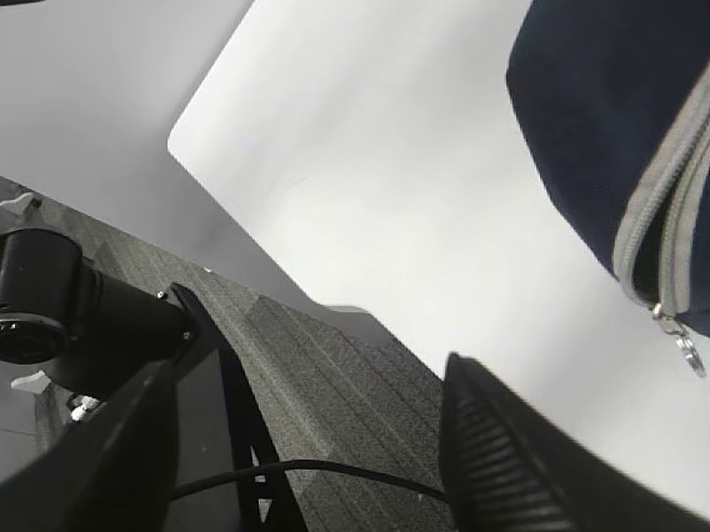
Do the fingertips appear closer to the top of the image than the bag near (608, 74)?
No.
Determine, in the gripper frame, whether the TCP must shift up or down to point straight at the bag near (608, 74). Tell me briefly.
Move up.
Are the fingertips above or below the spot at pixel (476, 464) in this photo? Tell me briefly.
The fingertips appear above the spot at pixel (476, 464) in the photo.
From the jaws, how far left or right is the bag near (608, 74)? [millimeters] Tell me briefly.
Roughly 90 mm right.
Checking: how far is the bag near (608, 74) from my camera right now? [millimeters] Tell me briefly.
It's 180 mm away.
